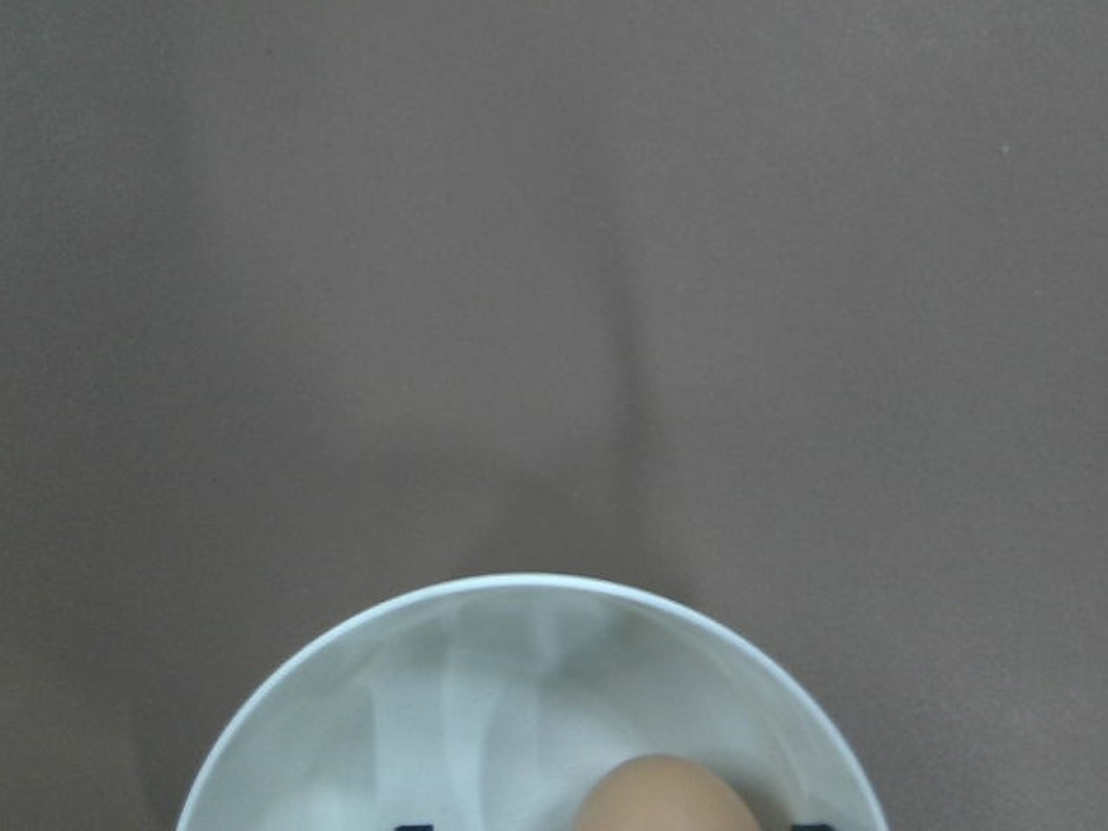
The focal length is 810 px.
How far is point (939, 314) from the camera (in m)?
0.17
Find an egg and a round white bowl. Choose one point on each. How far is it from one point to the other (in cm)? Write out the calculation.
Egg: at (655, 792), depth: about 14.7 cm
Round white bowl: at (468, 705), depth: about 17.1 cm
Difference in the image plane: about 3.7 cm
Depth difference = 17.1 - 14.7 = 2.4 cm
Straight-line distance = sqrt(difference in the image plane^2 + depth difference^2) = sqrt(3.7^2 + 2.4^2) = 4.4 cm
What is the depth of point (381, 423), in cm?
17.6
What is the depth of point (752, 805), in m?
0.16
